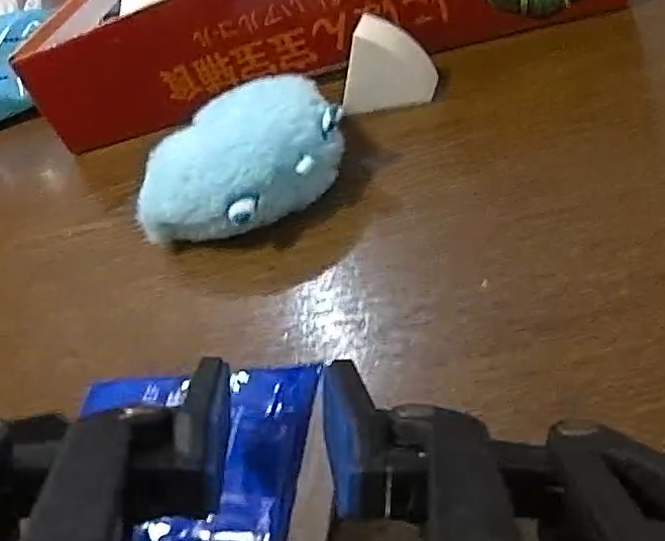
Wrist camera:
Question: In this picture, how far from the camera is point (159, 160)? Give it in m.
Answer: 0.294 metres

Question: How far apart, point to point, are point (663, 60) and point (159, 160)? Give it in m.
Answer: 0.206 metres

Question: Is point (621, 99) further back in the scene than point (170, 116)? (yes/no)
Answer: no

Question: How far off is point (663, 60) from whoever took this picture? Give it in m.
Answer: 0.267 metres

